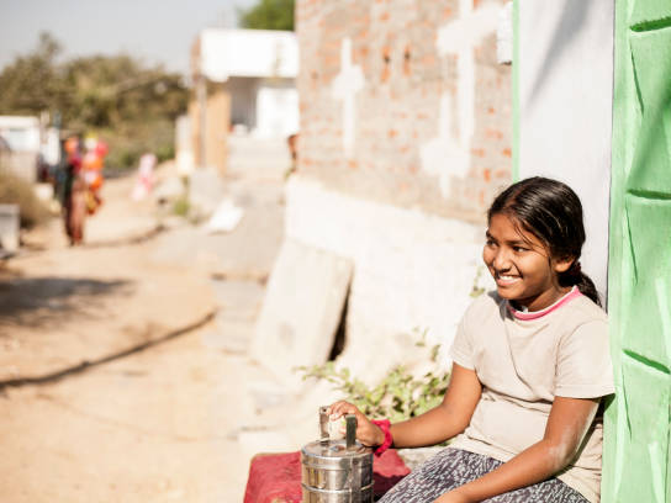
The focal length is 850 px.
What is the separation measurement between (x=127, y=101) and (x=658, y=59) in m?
42.1

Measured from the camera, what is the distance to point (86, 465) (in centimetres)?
480

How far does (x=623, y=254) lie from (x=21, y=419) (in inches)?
171

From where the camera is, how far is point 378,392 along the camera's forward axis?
171 inches

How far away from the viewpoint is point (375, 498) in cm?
299

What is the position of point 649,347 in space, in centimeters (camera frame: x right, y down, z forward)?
(81, 25, 218)

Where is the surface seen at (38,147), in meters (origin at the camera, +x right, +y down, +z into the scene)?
(-11.38, -4.00, 32.47)

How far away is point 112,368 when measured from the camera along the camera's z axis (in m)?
7.07

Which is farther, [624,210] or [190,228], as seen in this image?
[190,228]

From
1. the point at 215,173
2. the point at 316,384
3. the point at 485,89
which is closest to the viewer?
the point at 485,89

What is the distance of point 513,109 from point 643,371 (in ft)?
4.22

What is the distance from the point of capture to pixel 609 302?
234 centimetres

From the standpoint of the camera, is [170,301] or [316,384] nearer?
[316,384]

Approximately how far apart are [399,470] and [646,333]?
141 cm

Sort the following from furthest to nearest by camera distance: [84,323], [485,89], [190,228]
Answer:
[190,228] → [84,323] → [485,89]

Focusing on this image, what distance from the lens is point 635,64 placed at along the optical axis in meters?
2.23

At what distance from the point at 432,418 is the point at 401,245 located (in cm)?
302

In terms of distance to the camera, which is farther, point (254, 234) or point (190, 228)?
point (190, 228)

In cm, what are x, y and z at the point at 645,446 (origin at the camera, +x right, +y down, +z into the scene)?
(81, 51, 221)

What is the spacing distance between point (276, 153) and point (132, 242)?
21.4ft

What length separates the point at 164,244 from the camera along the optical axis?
14.9 metres

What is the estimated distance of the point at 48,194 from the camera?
25244 mm

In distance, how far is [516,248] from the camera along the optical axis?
2.42 metres
